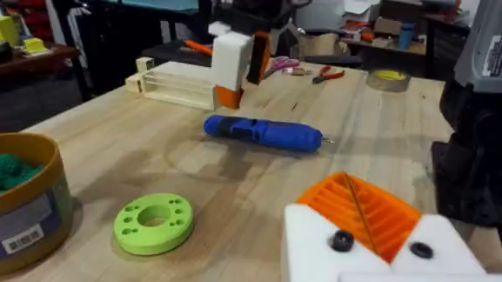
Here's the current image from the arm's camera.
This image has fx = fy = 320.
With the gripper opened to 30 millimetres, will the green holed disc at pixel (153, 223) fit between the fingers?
no
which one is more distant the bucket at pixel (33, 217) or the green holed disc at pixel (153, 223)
the green holed disc
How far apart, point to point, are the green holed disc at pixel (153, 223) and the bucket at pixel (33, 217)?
about 12.0 centimetres
